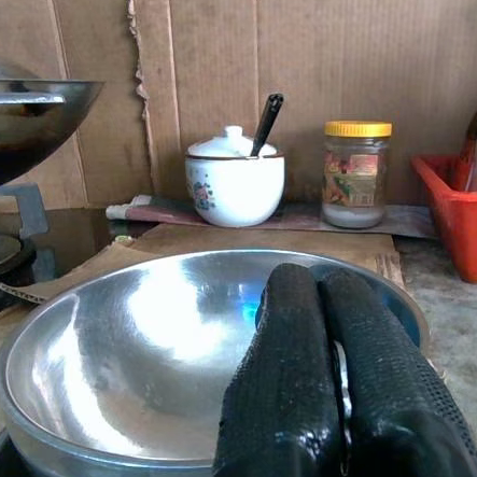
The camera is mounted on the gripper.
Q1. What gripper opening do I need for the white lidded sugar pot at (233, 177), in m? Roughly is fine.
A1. roughly 0.11 meters

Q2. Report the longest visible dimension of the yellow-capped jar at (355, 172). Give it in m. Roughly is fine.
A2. roughly 0.12 meters

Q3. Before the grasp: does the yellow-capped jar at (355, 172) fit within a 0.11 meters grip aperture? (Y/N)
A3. Y

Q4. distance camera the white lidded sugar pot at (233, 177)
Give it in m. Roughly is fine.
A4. roughly 0.47 meters

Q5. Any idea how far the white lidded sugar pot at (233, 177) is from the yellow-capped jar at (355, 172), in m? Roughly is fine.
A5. roughly 0.13 meters

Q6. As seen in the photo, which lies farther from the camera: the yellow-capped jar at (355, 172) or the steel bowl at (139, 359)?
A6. the yellow-capped jar

